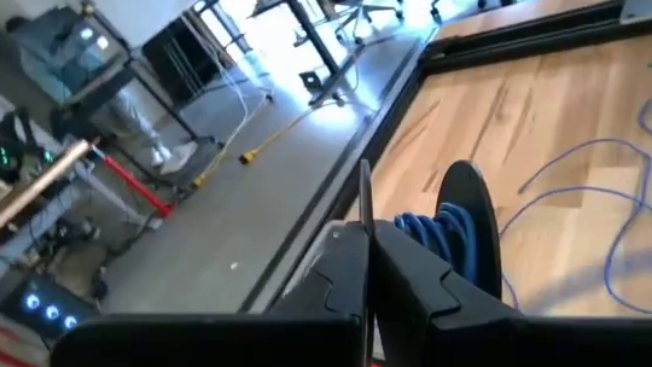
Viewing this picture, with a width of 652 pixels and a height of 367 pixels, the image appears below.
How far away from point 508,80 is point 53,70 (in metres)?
3.390

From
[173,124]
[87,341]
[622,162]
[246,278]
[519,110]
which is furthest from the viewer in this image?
[173,124]

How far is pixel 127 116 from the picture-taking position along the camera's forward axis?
3417mm

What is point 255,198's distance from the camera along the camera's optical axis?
253.3 centimetres

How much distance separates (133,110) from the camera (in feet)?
11.372

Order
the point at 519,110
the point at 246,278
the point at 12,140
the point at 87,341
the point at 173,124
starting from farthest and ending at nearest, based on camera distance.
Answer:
the point at 173,124, the point at 12,140, the point at 246,278, the point at 519,110, the point at 87,341

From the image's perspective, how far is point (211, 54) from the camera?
15.049 ft

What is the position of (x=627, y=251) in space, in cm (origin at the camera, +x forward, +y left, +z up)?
(32.0, -24.9, -5.6)

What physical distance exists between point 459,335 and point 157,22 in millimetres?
4520

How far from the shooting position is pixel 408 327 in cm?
7.1

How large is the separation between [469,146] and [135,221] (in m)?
3.107

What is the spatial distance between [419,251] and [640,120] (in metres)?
0.451

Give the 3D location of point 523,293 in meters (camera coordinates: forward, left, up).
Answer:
(0.342, -0.173, -0.097)

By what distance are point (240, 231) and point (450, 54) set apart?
185.3cm

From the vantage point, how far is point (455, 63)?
66.5cm

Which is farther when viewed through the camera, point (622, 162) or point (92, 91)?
point (92, 91)

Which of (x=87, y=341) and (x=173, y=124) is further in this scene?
(x=173, y=124)

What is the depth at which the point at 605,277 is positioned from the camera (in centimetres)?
31.6

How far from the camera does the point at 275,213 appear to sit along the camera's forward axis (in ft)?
7.433

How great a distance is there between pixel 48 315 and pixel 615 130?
2745 millimetres

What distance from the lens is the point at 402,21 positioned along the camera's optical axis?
345.3 cm

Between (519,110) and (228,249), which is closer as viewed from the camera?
(519,110)

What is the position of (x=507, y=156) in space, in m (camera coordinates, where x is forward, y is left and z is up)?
(0.466, -0.218, 0.033)
